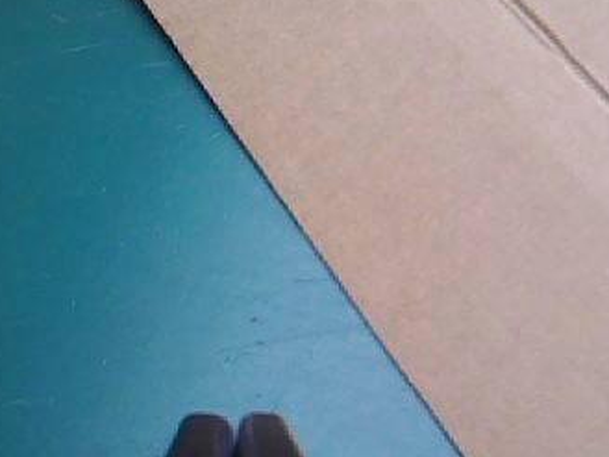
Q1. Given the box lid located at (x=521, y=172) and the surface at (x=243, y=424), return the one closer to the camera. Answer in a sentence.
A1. Between the surface at (x=243, y=424) and the box lid located at (x=521, y=172), the nearer to the camera turns out to be the surface at (x=243, y=424).

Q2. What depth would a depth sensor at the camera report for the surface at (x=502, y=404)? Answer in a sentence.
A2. The surface at (x=502, y=404) has a depth from the camera of 27.7 cm.

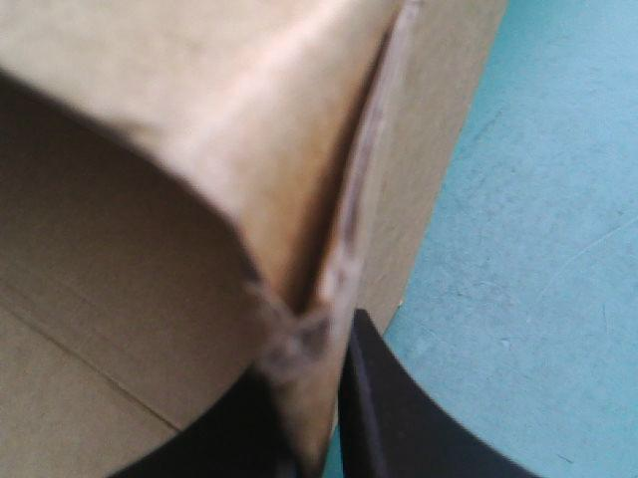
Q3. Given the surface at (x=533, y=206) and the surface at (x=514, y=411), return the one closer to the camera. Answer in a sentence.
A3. Between the surface at (x=514, y=411) and the surface at (x=533, y=206), the nearer to the camera turns out to be the surface at (x=514, y=411).

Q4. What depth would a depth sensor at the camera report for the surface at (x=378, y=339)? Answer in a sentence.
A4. The surface at (x=378, y=339) has a depth from the camera of 10.3 cm.

